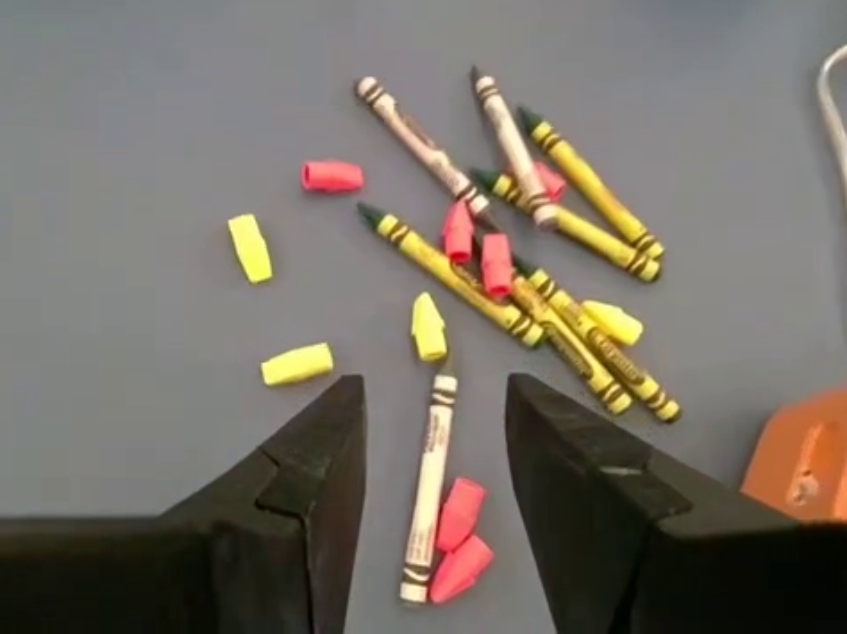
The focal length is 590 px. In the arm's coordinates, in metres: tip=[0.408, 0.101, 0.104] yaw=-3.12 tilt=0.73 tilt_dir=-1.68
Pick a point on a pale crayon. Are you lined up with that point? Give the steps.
Pale crayon: pixel (429, 483)
Spot straight below the gripper: (381, 469)
Gap right in the picture ≈ 0.017 m
Gap up in the picture ≈ -0.005 m
Picture right, in the arm's axes = (cos(yaw), sin(yaw)) = (cos(-3.12), sin(-3.12)) = (-1.000, -0.022)
Picture up, in the arm's axes = (-sin(yaw), cos(yaw)) = (0.022, -1.000)
Move = gap right × picture right + gap up × picture up = 0.017 × (-1.000, -0.022) + (-0.005) × (0.022, -1.000) = (-0.017, 0.005) m
Target = tip + move = (0.408, 0.101) + (-0.017, 0.005) = (0.391, 0.106) m
Distance to move = √((-0.017)² + 0.005²) = 0.018 m
Lined up (within 0.02 m)? 0.018 < 0.02, so yes
